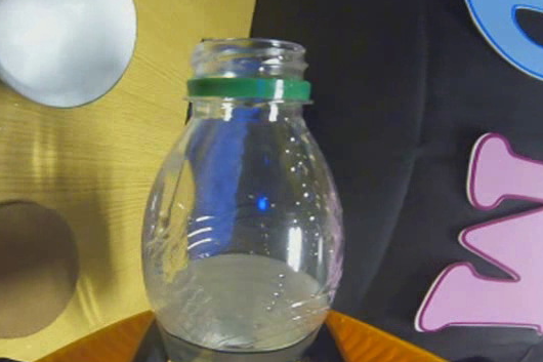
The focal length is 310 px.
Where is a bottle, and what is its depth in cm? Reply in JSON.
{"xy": [243, 206], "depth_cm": 8.8}
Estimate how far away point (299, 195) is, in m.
0.090
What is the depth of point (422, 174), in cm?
38.0
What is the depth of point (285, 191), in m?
0.089
